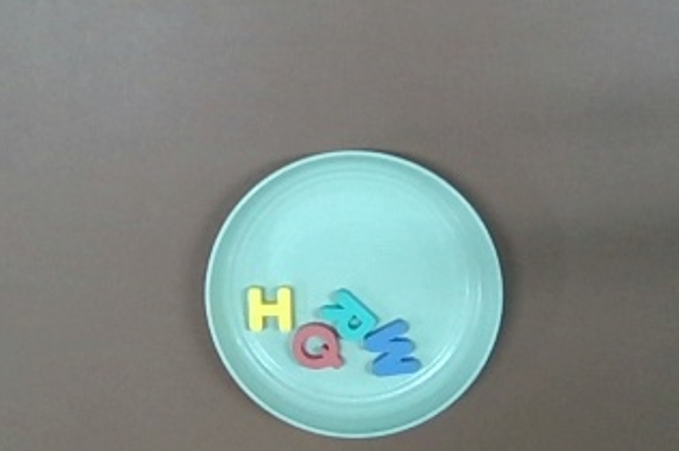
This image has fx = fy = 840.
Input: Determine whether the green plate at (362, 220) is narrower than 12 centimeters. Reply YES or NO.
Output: NO
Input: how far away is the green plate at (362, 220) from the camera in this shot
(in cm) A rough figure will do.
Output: The estimated depth of the green plate at (362, 220) from the camera is 57 centimeters.
